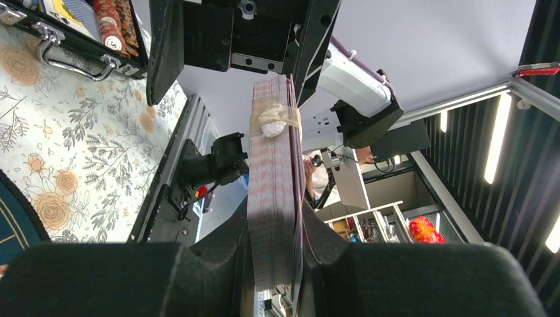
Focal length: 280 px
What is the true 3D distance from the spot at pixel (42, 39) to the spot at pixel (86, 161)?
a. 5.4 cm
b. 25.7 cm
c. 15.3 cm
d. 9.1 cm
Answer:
c.
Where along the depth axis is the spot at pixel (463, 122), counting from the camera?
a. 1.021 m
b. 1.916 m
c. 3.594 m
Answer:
c.
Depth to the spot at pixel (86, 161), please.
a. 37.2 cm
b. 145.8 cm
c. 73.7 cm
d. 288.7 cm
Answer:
a.
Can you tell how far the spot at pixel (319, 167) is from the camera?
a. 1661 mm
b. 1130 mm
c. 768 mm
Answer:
a.
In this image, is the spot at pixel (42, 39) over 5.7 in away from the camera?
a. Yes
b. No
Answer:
a.
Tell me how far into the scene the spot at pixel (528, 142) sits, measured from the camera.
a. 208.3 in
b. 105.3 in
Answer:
b.
